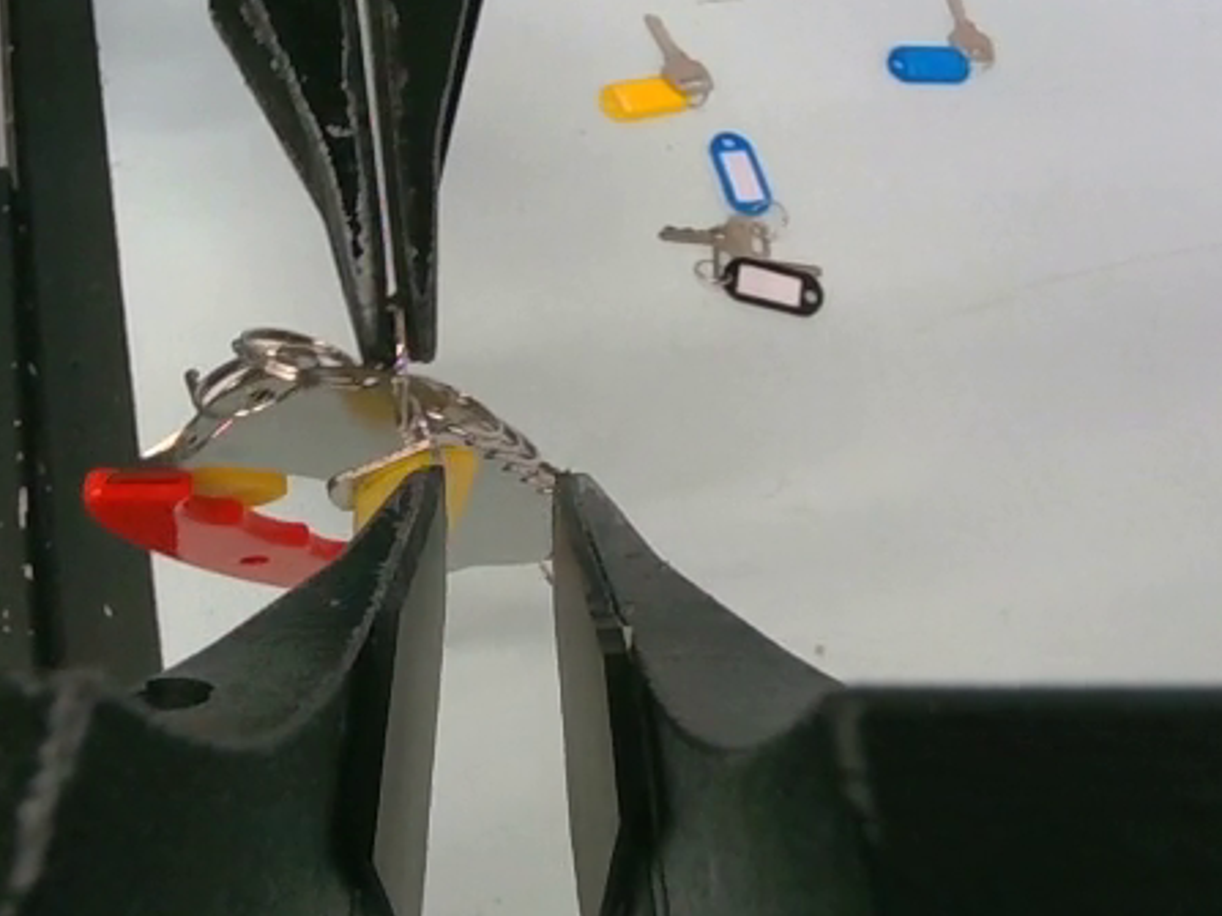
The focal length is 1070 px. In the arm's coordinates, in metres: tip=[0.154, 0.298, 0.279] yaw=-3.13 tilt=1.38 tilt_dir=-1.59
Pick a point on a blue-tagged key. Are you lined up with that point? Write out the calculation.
Blue-tagged key: pixel (742, 173)
Spot straight below the gripper: (371, 761)
Offset right in the image ≈ 0.160 m
Offset up in the image ≈ 0.271 m
Image right, in the arm's axes = (cos(yaw), sin(yaw)) = (cos(-3.13), sin(-3.13)) = (-1.000, -0.012)
Image up, in the arm's axes = (-sin(yaw), cos(yaw)) = (0.012, -1.000)
Move = offset right · image right + offset up · image up = 0.160 · (-1.000, -0.012) + 0.271 · (0.012, -1.000) = (-0.157, -0.273) m
Goal = tip + move = (0.154, 0.298) + (-0.157, -0.273) = (-0.003, 0.025) m
Distance to move = √((-0.157)² + (-0.273)²) = 0.315 m
Lined up (within 0.02 m)? 0.315 ≥ 0.02, so no
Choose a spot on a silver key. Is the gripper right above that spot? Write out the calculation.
Silver key: pixel (687, 75)
Spot straight below the gripper: (371, 761)
Offset right in the image ≈ 0.137 m
Offset up in the image ≈ 0.328 m
Image right, in the arm's axes = (cos(yaw), sin(yaw)) = (cos(-3.13), sin(-3.13)) = (-1.000, -0.012)
Image up, in the arm's axes = (-sin(yaw), cos(yaw)) = (0.012, -1.000)
Move = offset right · image right + offset up · image up = 0.137 · (-1.000, -0.012) + 0.328 · (0.012, -1.000) = (-0.133, -0.330) m
Goal = tip + move = (0.154, 0.298) + (-0.133, -0.330) = (0.021, -0.032) m
Distance to move = √((-0.133)² + (-0.330)²) = 0.356 m
Lined up (within 0.02 m)? 0.356 ≥ 0.02, so no
